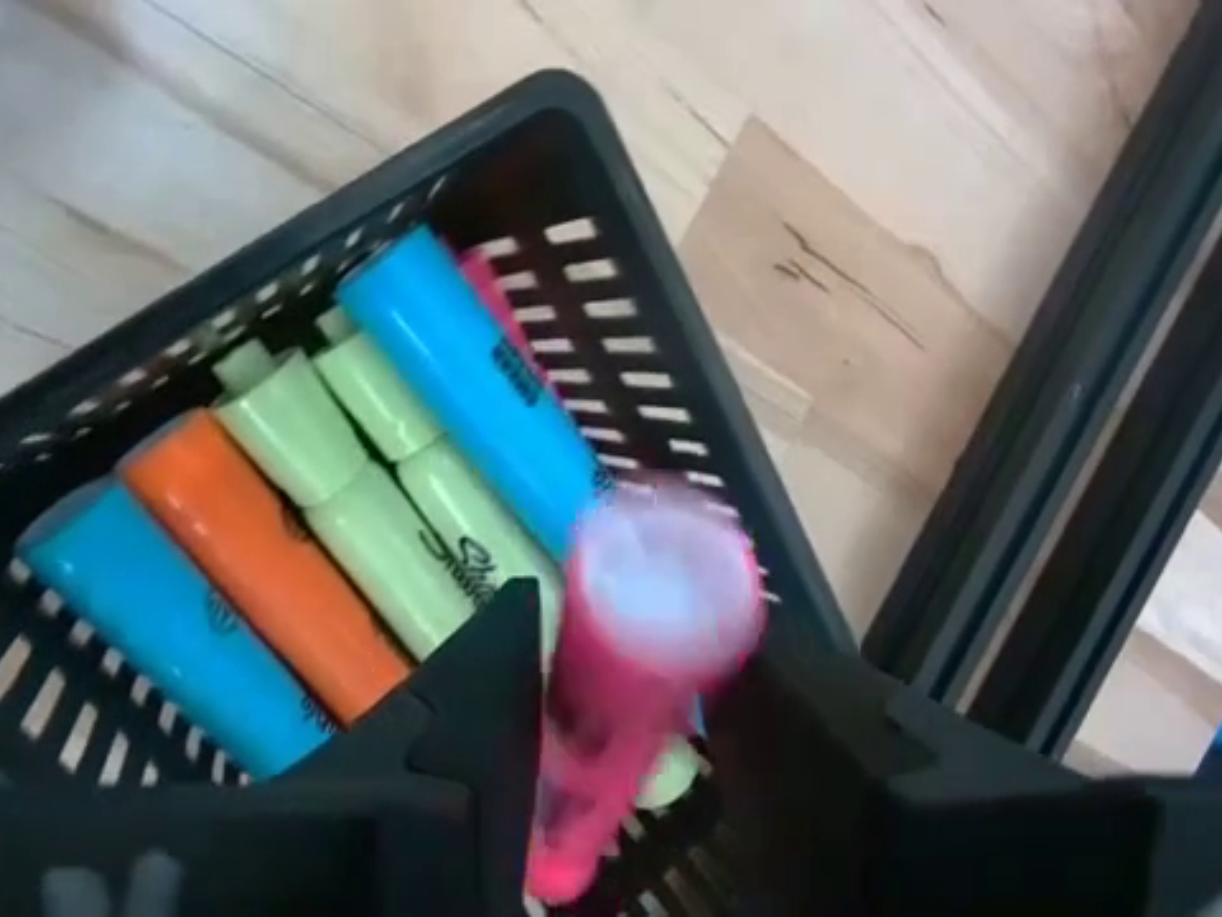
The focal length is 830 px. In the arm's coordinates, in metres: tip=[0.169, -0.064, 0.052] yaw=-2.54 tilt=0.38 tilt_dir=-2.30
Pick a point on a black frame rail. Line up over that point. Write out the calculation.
Black frame rail: pixel (1098, 485)
Spot straight below the gripper: (514, 510)
Error right in the image: about 0.192 m
Error up in the image: about -0.024 m, ignoring height (the point only appears above the landing spot because of the viewpoint)
Image right, in the arm's axes = (cos(yaw), sin(yaw)) = (cos(-2.54), sin(-2.54)) = (-0.824, -0.566)
Image up, in the arm's axes = (-sin(yaw), cos(yaw)) = (0.566, -0.824)
Move = error right * image right + error up * image up = 0.192 * (-0.824, -0.566) + (-0.024) * (0.566, -0.824) = (-0.172, -0.089) m
New position = tip + move = (0.169, -0.064) + (-0.172, -0.089) = (-0.003, -0.153) m
Distance to move = sqrt((-0.172)^2 + (-0.089)^2) = 0.194 m
Lined up to begin with (within 0.02 m)? 0.194 >= 0.02, so no
